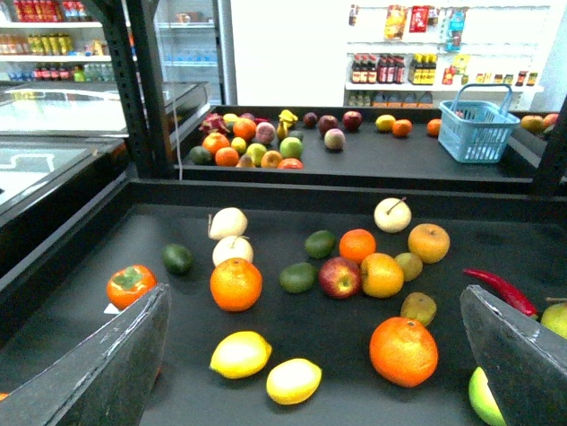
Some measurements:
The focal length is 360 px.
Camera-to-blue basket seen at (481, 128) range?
The depth of the blue basket seen at (481, 128) is 1.34 m.
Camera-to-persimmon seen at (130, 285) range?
The depth of the persimmon seen at (130, 285) is 0.65 m.
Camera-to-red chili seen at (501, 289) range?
The depth of the red chili seen at (501, 289) is 0.70 m.
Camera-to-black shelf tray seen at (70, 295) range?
The depth of the black shelf tray seen at (70, 295) is 0.72 m.
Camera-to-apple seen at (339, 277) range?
The depth of the apple seen at (339, 277) is 0.66 m.
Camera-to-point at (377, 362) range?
The depth of the point at (377, 362) is 0.52 m.
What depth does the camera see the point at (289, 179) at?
The point at (289, 179) sits 1.09 m from the camera.
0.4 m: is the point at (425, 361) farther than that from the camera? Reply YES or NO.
YES
